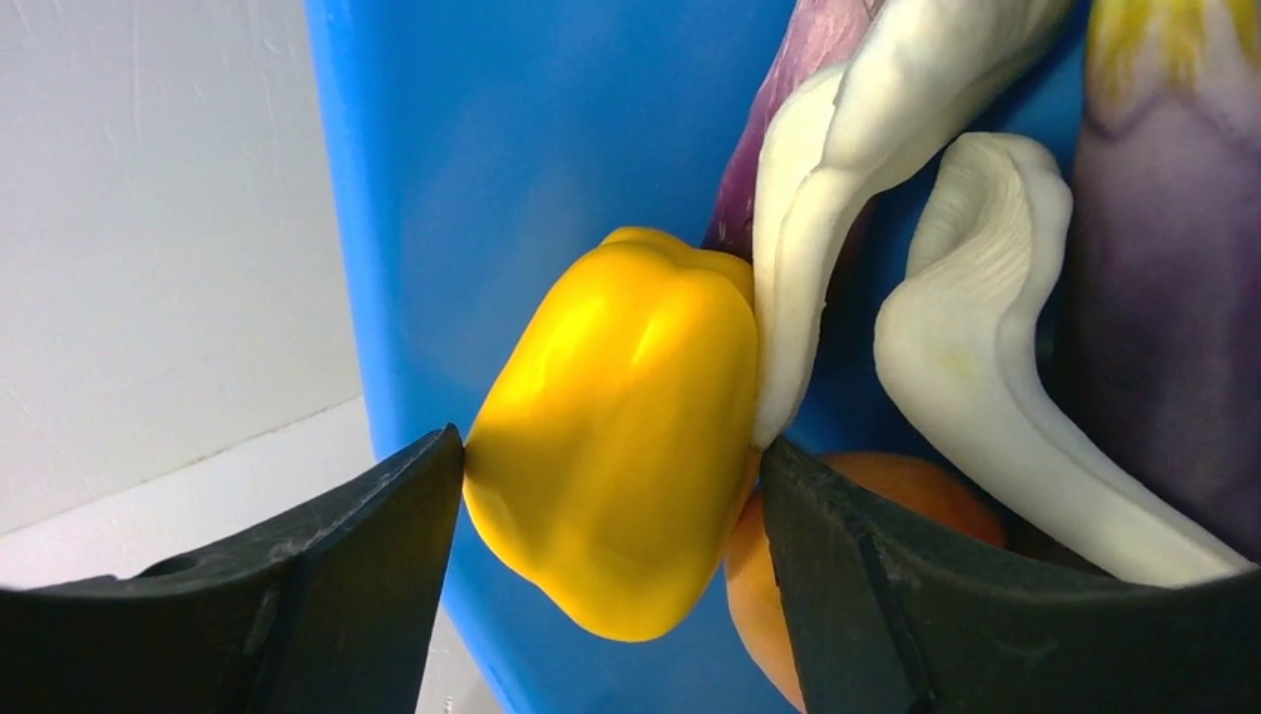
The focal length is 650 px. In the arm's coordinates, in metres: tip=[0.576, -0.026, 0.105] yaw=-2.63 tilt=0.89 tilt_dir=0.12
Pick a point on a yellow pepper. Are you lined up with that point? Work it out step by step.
Yellow pepper: at (605, 445)
Going straight down, the gripper lands at: (610, 444)
Error right in the picture ≈ 0.018 m
Error up in the picture ≈ 0.020 m
Picture right, in the arm's axes = (cos(yaw), sin(yaw)) = (cos(-2.63), sin(-2.63)) = (-0.872, -0.490)
Picture up, in the arm's axes = (-sin(yaw), cos(yaw)) = (0.490, -0.872)
Move = error right · picture right + error up · picture up = 0.018 · (-0.872, -0.490) + 0.020 · (0.490, -0.872) = (-0.006, -0.026) m
New position = tip + move = (0.576, -0.026) + (-0.006, -0.026) = (0.570, -0.052) m
Length of the move = √((-0.006)² + (-0.026)²) = 0.027 m
Lined up (within 0.02 m)? 0.027 ≥ 0.02, so no
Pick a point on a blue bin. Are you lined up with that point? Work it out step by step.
Blue bin: at (536, 119)
Going straight down, the gripper lands at: (610, 444)
Error right in the picture ≈ -0.026 m
Error up in the picture ≈ 0.068 m
Picture right, in the arm's axes = (cos(yaw), sin(yaw)) = (cos(-2.63), sin(-2.63)) = (-0.872, -0.490)
Picture up, in the arm's axes = (-sin(yaw), cos(yaw)) = (0.490, -0.872)
Move = error right · picture right + error up · picture up = -0.026 · (-0.872, -0.490) + 0.068 · (0.490, -0.872) = (0.056, -0.047) m
New position = tip + move = (0.576, -0.026) + (0.056, -0.047) = (0.632, -0.073) m
Length of the move = √(0.056² + (-0.047)²) = 0.073 m
Lined up (within 0.02 m)? 0.073 ≥ 0.02, so no
